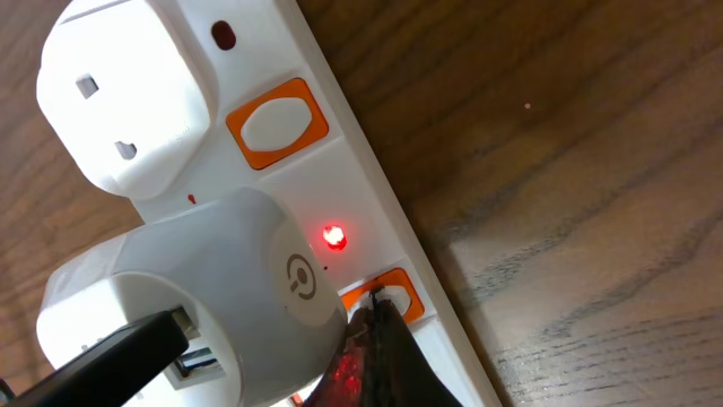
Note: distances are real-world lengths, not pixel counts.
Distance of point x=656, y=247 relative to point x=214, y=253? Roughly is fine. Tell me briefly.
~110 millimetres
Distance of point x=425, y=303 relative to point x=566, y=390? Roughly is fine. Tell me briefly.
~61 millimetres
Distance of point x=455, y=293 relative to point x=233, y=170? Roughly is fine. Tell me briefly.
~76 millimetres
